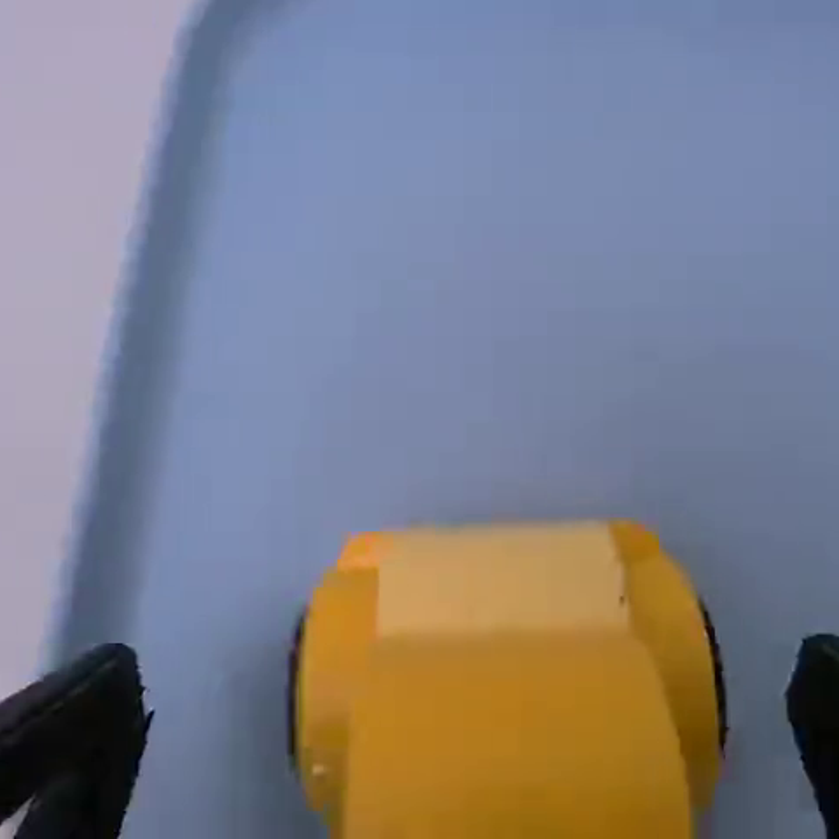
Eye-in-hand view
The side-to-side move that centers the gripper on the yellow taxi seen at (507, 701) is 0.4 cm right.
The camera is separated from the yellow taxi seen at (507, 701) by 7.5 cm.
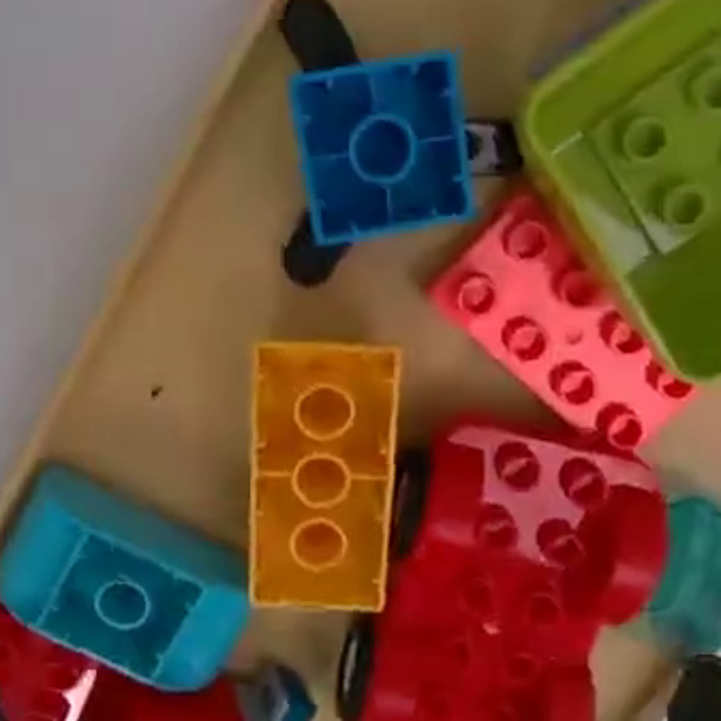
The side-to-side move that centers the gripper on the blue block seen at (384, 148) is 0.9 cm right.
The camera is separated from the blue block seen at (384, 148) by 16.9 cm.
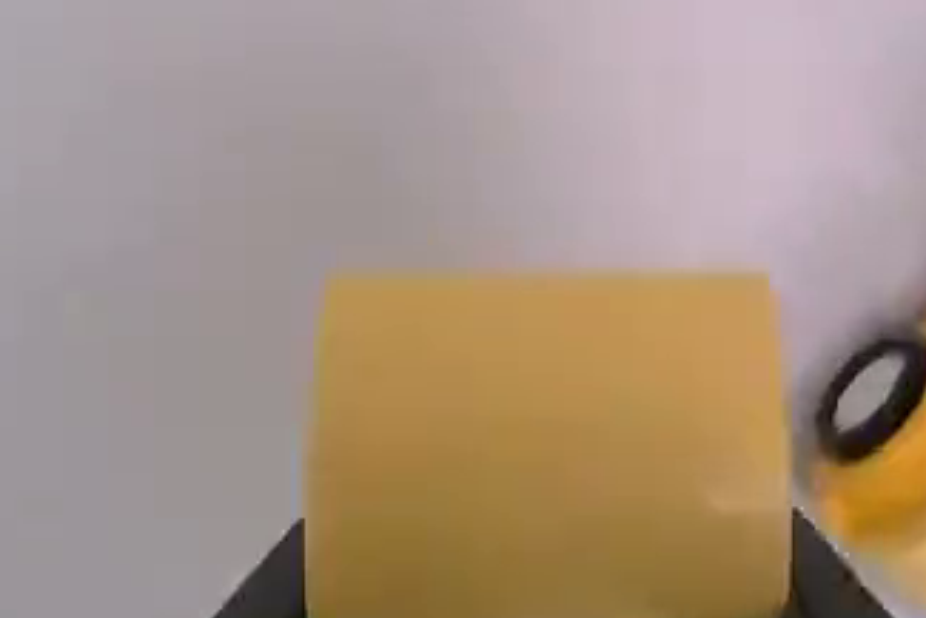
The camera is separated from the yellow block seen at (548, 454) by 7.4 cm.
